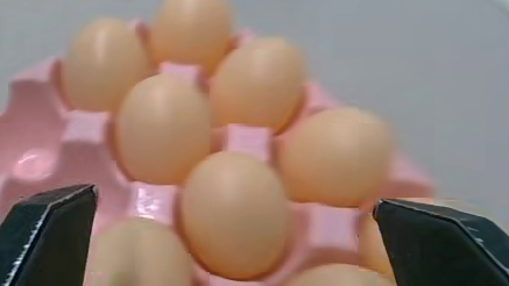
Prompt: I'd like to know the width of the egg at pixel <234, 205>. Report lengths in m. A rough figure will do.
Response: 0.04 metres

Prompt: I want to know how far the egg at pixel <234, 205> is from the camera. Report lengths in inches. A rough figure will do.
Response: 6 inches

